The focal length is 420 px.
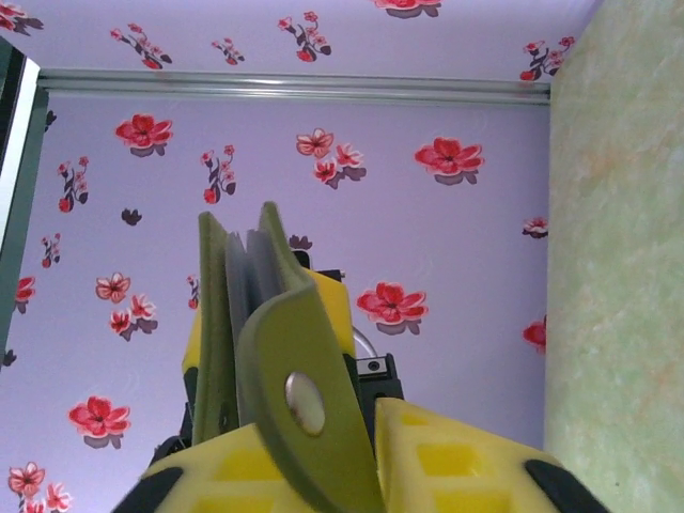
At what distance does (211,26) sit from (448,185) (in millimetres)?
463

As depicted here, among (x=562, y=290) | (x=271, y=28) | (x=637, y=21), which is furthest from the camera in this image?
(x=271, y=28)

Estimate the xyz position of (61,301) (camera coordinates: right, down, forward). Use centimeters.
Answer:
(-52.7, 8.3, 76.5)

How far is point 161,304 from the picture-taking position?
0.745 metres

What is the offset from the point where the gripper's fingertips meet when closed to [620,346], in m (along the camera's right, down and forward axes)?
(0.261, 0.049, 0.300)

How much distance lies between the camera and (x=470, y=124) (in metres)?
0.731

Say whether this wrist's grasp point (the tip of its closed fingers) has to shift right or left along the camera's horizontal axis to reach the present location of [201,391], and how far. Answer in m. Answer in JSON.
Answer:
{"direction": "left", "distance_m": 0.042}

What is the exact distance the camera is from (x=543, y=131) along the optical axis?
0.711 meters

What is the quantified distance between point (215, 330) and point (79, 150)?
34.69 inches

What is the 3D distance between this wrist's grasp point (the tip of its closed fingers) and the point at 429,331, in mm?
620

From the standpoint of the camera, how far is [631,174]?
0.397 meters

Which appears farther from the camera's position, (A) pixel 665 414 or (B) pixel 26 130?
(B) pixel 26 130

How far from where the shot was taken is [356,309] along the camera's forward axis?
2.331ft

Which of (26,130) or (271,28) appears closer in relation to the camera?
(271,28)

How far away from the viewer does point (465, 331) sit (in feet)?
2.244

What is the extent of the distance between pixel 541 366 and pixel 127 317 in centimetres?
71.4

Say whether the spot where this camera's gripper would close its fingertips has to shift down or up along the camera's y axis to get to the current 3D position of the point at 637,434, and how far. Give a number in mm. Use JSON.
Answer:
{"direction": "down", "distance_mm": 117}

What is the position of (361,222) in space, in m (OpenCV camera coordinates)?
(0.029, -0.060, 0.731)

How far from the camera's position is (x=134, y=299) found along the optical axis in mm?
751

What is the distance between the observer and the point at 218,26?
647mm

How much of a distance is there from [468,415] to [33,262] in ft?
2.739

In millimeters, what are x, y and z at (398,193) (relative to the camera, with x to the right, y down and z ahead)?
(93, -111, 731)

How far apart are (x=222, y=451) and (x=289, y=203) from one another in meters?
0.698

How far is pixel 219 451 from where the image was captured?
6.9cm

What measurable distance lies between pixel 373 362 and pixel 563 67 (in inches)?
22.90

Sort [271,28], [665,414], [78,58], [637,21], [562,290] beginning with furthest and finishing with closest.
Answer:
1. [78,58]
2. [271,28]
3. [562,290]
4. [637,21]
5. [665,414]

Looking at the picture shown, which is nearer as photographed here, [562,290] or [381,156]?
[562,290]
